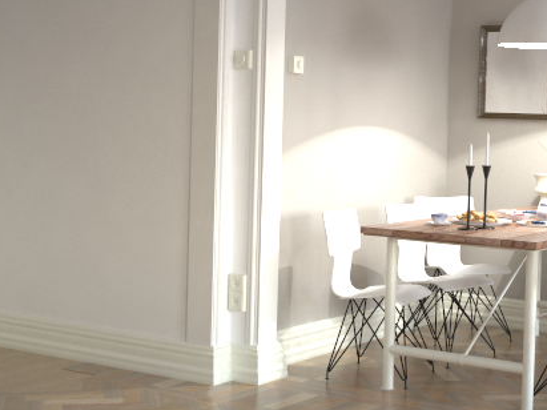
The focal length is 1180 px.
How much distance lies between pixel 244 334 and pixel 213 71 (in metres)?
1.22

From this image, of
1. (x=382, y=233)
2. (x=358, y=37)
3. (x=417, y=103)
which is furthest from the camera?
(x=417, y=103)

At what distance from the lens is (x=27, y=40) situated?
6.08 meters

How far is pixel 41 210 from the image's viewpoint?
607 cm

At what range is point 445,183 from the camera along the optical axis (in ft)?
23.7

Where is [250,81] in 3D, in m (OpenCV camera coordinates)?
(-0.10, -0.57, 5.43)

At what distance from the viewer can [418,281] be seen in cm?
597

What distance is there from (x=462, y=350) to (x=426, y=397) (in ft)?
3.61

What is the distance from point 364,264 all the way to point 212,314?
4.33 feet

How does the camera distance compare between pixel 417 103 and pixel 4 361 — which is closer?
pixel 4 361

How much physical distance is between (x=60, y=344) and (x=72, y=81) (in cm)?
130

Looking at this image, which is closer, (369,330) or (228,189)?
(228,189)

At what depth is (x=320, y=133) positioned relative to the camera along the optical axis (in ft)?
19.9

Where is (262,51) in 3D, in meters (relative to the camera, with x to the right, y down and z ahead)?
(-0.05, -0.70, 5.39)

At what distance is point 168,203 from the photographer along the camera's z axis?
5584 mm

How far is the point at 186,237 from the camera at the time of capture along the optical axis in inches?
218

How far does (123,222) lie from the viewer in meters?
5.76

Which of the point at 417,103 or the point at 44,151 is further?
the point at 417,103

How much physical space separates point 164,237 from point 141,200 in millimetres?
221

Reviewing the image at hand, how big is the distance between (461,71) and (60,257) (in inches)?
106

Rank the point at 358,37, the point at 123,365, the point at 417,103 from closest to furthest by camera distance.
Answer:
the point at 123,365, the point at 358,37, the point at 417,103

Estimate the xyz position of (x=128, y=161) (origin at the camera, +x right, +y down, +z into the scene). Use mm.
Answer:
(-690, -209, 5717)

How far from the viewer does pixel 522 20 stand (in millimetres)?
5616
